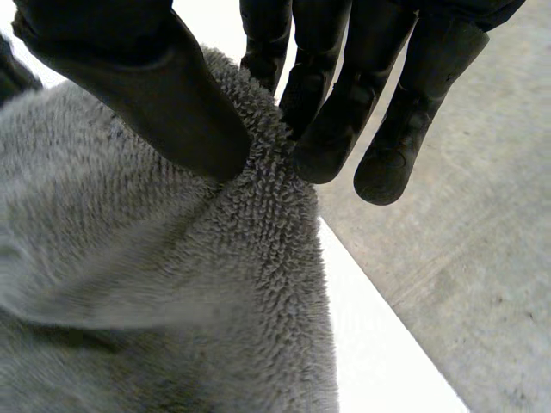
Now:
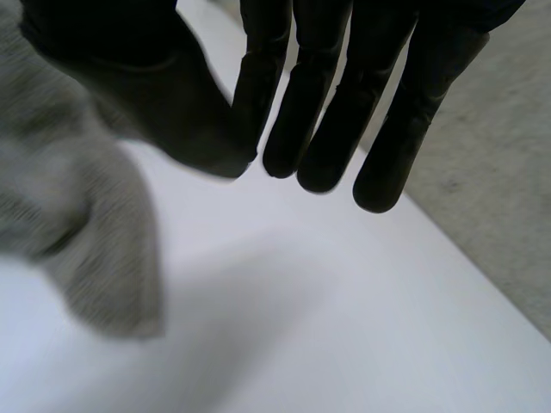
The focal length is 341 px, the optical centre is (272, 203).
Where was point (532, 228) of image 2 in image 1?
out of view
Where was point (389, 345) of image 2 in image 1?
out of view
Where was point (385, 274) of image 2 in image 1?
out of view
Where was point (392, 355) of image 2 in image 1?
out of view
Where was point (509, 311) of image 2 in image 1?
out of view
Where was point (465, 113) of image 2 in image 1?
[533, 309]
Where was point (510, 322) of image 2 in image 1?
out of view
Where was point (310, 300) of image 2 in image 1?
out of view
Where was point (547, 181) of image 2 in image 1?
out of view
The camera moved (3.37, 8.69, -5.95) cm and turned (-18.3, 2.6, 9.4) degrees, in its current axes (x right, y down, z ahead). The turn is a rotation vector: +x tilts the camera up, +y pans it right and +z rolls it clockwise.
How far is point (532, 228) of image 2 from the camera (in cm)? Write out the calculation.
Same point in image 1: out of view, so can't triangulate
Estimated depth ~ 55.8 cm
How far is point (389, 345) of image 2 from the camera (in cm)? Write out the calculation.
Same point in image 1: out of view, so can't triangulate
Estimated depth ~ 39.9 cm
